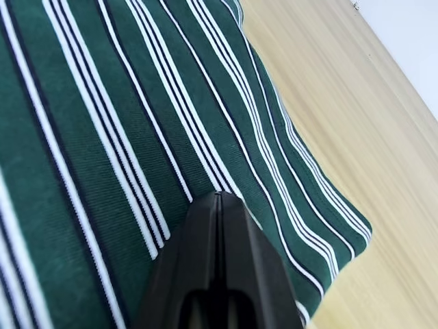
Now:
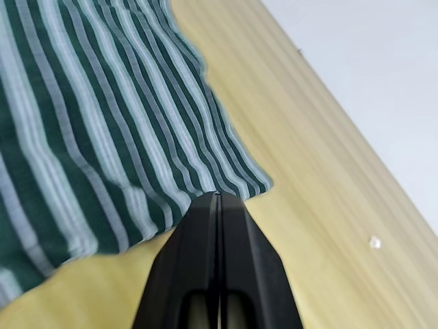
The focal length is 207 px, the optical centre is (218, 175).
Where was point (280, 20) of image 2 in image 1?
out of view
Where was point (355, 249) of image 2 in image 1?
out of view
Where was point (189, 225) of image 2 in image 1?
on the gripper
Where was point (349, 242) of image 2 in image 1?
out of view
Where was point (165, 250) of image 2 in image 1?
on the gripper
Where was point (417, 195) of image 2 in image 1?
out of view
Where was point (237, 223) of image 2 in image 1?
on the gripper
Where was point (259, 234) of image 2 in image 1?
on the gripper
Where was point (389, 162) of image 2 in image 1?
out of view
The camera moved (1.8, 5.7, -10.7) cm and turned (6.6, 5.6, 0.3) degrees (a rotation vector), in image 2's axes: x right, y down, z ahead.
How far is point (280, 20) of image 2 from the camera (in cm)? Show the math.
Match in image 1: out of view, so can't triangulate
Depth by eye ≈ 49.8 cm
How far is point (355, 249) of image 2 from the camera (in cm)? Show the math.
Match in image 1: out of view, so can't triangulate
Depth by eye ≈ 27.0 cm
